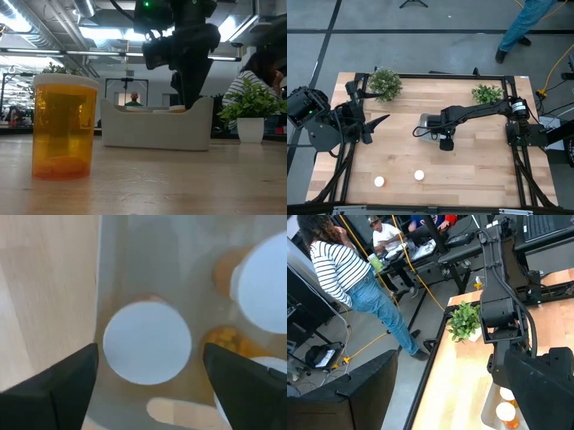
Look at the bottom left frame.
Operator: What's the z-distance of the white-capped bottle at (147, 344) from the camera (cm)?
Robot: 9 centimetres
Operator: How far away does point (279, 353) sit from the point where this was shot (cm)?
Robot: 16 centimetres
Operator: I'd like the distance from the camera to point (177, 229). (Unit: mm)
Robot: 139 millimetres
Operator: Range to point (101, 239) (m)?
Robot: 0.14 metres
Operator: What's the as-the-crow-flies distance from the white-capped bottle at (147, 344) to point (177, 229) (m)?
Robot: 0.09 metres
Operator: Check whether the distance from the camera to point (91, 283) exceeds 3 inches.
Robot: yes
